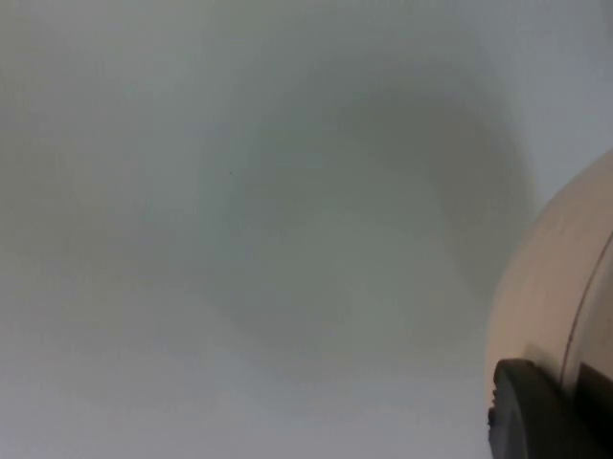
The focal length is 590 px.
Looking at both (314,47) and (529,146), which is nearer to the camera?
(314,47)

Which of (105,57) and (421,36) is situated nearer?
(105,57)

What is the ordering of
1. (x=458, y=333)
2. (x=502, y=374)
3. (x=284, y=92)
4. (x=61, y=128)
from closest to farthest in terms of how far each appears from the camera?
(x=502, y=374)
(x=61, y=128)
(x=284, y=92)
(x=458, y=333)

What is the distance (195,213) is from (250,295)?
0.038 meters

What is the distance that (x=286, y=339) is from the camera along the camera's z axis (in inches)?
9.33

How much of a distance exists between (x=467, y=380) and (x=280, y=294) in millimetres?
93

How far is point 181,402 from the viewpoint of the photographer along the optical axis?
0.227 meters

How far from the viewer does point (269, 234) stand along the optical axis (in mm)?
233

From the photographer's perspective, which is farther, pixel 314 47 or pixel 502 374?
pixel 314 47

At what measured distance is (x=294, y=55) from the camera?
233 mm

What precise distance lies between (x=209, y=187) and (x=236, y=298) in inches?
1.76

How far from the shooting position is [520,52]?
25.9 centimetres

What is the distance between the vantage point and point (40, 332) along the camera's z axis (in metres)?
0.213

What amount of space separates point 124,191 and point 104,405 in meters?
0.080

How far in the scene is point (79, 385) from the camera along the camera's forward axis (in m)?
0.218

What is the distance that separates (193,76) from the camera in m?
0.223

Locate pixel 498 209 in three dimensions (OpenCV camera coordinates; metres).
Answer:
(0.082, -0.013, 0.258)

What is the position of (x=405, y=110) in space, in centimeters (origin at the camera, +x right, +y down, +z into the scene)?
(4.0, -5.4, 24.5)

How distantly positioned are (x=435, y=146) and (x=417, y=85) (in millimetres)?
27

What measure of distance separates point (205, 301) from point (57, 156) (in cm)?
7.5

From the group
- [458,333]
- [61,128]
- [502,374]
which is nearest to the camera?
[502,374]

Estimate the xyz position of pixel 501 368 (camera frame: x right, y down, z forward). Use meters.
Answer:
(0.037, 0.025, 0.114)

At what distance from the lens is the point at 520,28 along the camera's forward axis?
0.847ft
